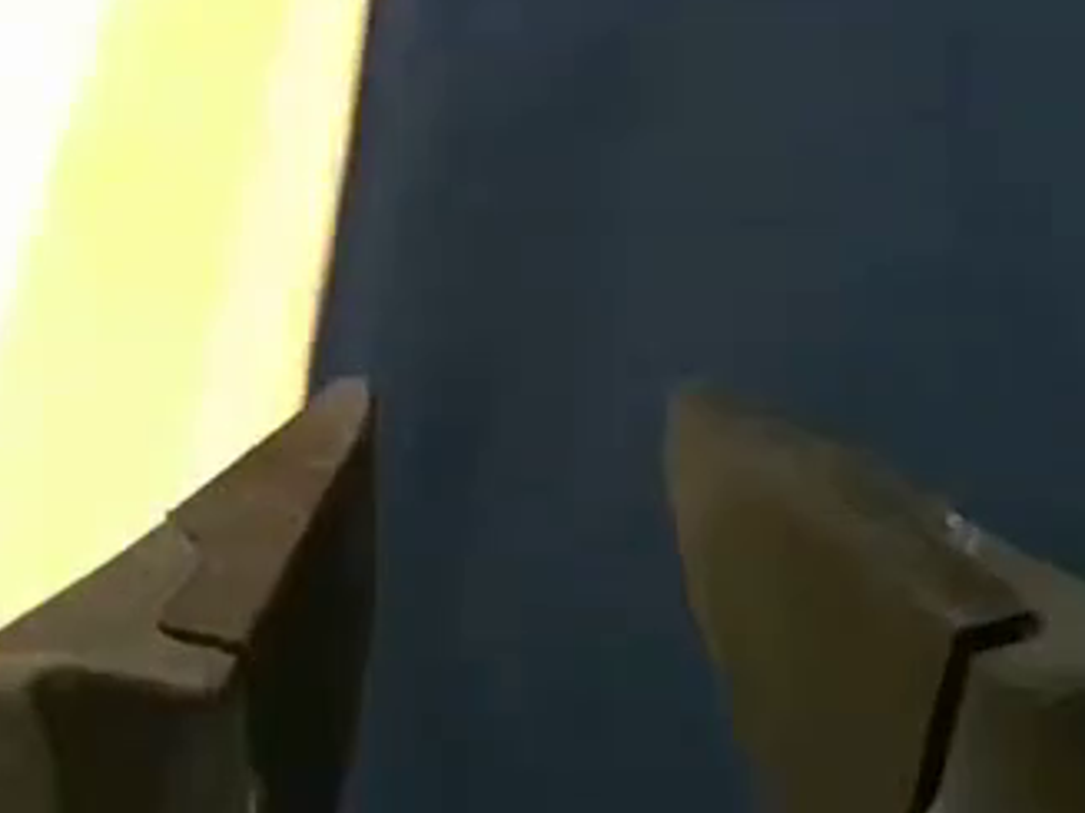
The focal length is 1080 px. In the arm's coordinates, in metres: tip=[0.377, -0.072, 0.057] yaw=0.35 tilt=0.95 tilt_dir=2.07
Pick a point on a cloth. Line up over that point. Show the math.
Cloth: pixel (947, 84)
Where the gripper would land: (579, 621)
Gap right in the picture: about 0.073 m
Gap up in the picture: about 0.088 m
Picture right, in the arm's axes = (cos(yaw), sin(yaw)) = (cos(0.35), sin(0.35)) = (0.939, 0.343)
Picture up, in the arm's axes = (-sin(yaw), cos(yaw)) = (-0.343, 0.939)
Move = gap right * picture right + gap up * picture up = 0.073 * (0.939, 0.343) + 0.088 * (-0.343, 0.939) = (0.038, 0.108) m
New position = tip + move = (0.377, -0.072) + (0.038, 0.108) = (0.415, 0.036) m
Length of the move = sqrt(0.038^2 + 0.108^2) = 0.114 m
Lined up before the move (within 0.02 m)? 0.114 >= 0.02, so no
